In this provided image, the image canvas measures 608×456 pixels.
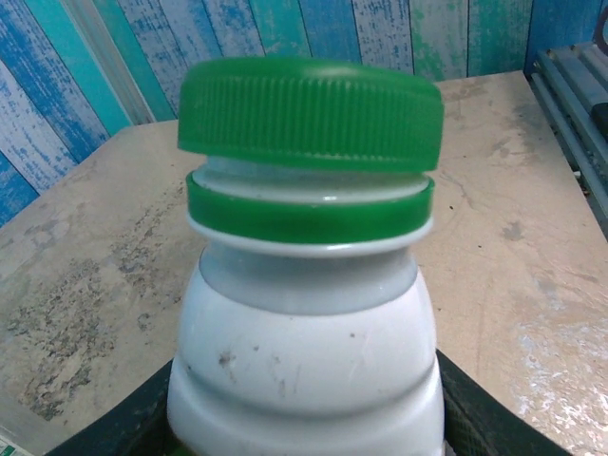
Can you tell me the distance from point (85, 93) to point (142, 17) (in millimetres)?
174

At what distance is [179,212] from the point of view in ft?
1.433

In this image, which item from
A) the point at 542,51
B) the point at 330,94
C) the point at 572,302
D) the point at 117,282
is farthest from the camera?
the point at 542,51

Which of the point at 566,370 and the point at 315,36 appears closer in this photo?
the point at 566,370

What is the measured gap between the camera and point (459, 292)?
0.261 metres

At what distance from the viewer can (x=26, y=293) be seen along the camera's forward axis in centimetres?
38.7

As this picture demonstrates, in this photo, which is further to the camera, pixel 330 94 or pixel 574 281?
pixel 574 281

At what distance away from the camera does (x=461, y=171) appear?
36.5 cm

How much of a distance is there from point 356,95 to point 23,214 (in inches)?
25.88

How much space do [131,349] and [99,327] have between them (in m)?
0.051

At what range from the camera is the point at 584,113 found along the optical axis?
39.6cm

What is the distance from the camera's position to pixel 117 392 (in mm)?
266

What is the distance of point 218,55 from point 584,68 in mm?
560

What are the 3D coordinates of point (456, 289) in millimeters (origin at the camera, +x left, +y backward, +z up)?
(-107, -263, -43)

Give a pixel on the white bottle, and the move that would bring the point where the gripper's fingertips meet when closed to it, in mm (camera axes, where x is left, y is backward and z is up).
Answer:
(305, 361), offset (1, 49, 16)

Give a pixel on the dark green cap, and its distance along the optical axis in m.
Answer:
[309,114], 0.041 m

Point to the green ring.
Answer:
[309, 214]

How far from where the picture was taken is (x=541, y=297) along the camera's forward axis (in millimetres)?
242

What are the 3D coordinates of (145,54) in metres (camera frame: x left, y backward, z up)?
(0.305, -0.701, 0.331)

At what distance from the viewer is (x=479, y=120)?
1.414ft
